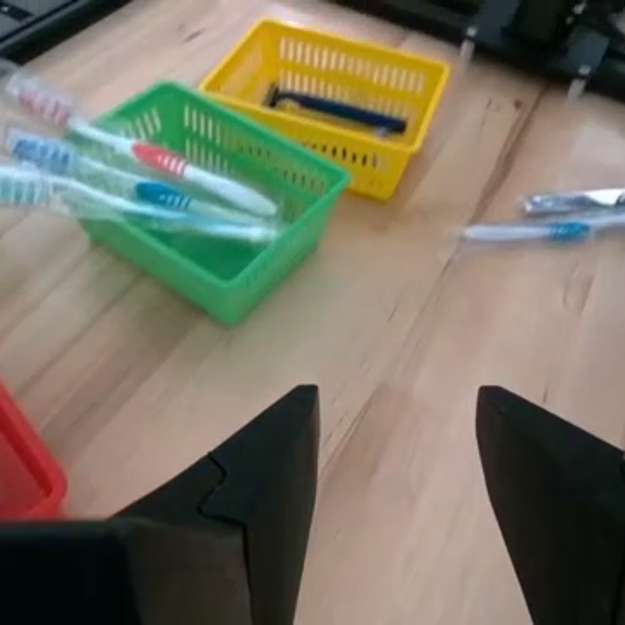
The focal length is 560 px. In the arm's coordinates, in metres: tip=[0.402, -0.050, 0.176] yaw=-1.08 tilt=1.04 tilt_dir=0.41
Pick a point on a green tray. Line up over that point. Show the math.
Green tray: at (301, 188)
Spot straight below the gripper: (320, 616)
Gap right in the image ~ -0.024 m
Gap up in the image ~ 0.237 m
Image right, in the arm's axes = (cos(yaw), sin(yaw)) = (cos(-1.08), sin(-1.08)) = (0.471, -0.882)
Image up, in the arm's axes = (-sin(yaw), cos(yaw)) = (0.882, 0.471)
Move = gap right * image right + gap up * image up = -0.024 * (0.471, -0.882) + 0.237 * (0.882, 0.471) = (0.198, 0.133) m
Target = tip + move = (0.402, -0.050) + (0.198, 0.133) = (0.600, 0.083) m
Distance to move = sqrt(0.198**2 + 0.133**2) = 0.239 m
Lined up before moving (within 0.02 m)? 0.239 >= 0.02, so no
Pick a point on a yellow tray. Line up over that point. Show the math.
Yellow tray: at (320, 63)
Spot straight below the gripper: (320, 616)
Gap right in the image ~ -0.018 m
Gap up in the image ~ 0.385 m
Image right, in the arm's axes = (cos(yaw), sin(yaw)) = (cos(-1.08), sin(-1.08)) = (0.471, -0.882)
Image up, in the arm's axes = (-sin(yaw), cos(yaw)) = (0.882, 0.471)
Move = gap right * image right + gap up * image up = -0.018 * (0.471, -0.882) + 0.385 * (0.882, 0.471) = (0.331, 0.197) m
Target = tip + move = (0.402, -0.050) + (0.331, 0.197) = (0.733, 0.147) m
Distance to move = sqrt(0.331**2 + 0.197**2) = 0.385 m
Lined up before moving (within 0.02 m)? 0.385 >= 0.02, so no
